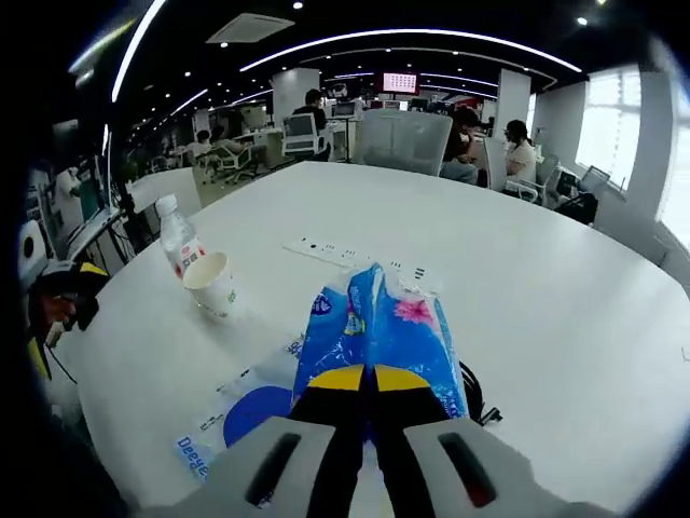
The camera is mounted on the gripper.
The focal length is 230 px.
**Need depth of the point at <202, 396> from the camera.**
about 7.5 inches

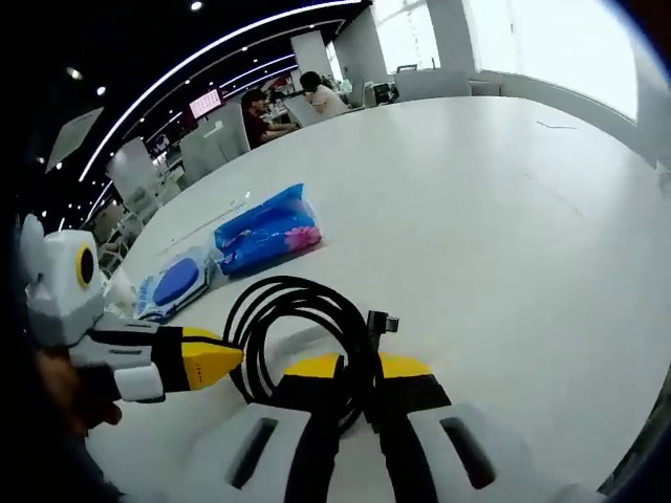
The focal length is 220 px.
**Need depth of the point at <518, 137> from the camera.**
about 14.3 inches

